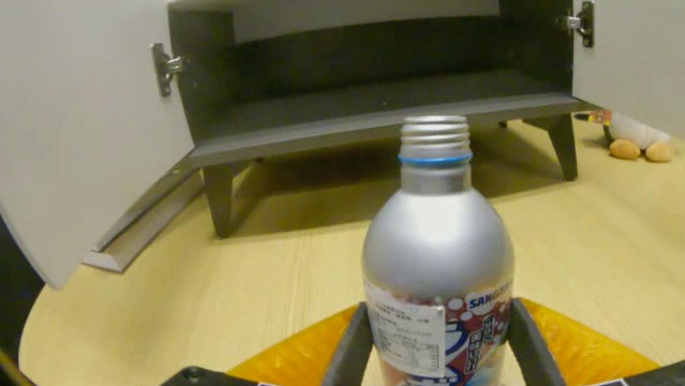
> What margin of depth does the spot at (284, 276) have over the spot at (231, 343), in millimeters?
70
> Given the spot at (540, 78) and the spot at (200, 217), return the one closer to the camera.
spot at (540, 78)
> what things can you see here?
a silver bottle, an open cabinet, gripper fingers, a wooden surface
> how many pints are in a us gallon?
there are 8 pints in a us gallon.
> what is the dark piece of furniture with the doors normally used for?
it's normally used for storing things out of sight.
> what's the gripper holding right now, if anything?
a silver metal bottle with no cap
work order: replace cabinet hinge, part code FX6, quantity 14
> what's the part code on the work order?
the part code is FX6.
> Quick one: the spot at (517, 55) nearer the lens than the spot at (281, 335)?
No
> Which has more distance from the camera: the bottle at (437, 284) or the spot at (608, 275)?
spot at (608, 275)
